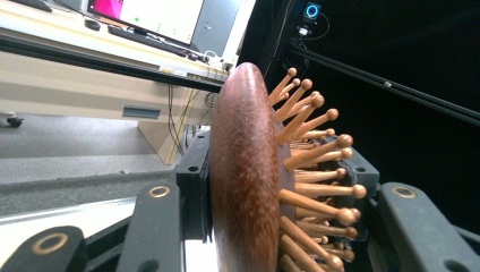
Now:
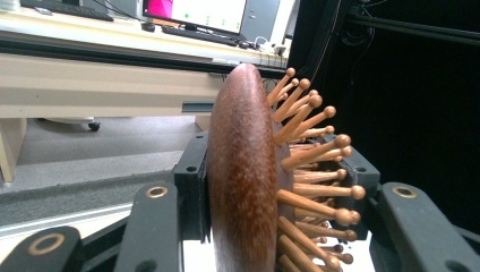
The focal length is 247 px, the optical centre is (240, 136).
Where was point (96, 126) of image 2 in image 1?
[18, 122]
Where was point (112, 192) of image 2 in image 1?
[30, 197]
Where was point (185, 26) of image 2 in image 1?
[134, 29]
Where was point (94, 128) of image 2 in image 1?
[15, 124]
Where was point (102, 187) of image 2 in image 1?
[17, 191]
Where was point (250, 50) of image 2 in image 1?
[199, 62]
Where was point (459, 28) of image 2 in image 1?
[368, 71]
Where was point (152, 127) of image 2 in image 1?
[87, 128]
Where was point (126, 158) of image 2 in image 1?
[52, 159]
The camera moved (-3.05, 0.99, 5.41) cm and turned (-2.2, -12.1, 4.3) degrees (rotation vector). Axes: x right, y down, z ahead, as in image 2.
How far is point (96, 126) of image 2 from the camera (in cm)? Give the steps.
In image 1: (18, 122)
Lens distortion: small
Corrected for the turn = (18, 122) rotated by (2.2, 12.1, -4.3) degrees = (97, 128)
Shift in y = 128 - 126 = 2 px, too small to triangulate
Depth ≈ 164.9 cm
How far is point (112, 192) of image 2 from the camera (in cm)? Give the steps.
In image 1: (30, 197)
Lens distortion: small
Corrected for the turn = (30, 197) rotated by (2.2, 12.1, -4.3) degrees = (112, 191)
Shift in y = 191 - 192 = -1 px, too small to triangulate
Depth ≈ 121.9 cm
